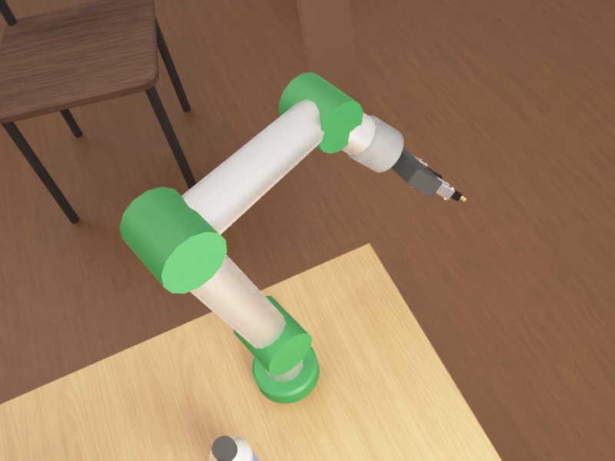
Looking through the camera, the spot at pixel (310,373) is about 96 centimeters away.
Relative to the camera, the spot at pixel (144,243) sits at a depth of 63 centimeters.
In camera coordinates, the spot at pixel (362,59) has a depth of 233 centimeters.
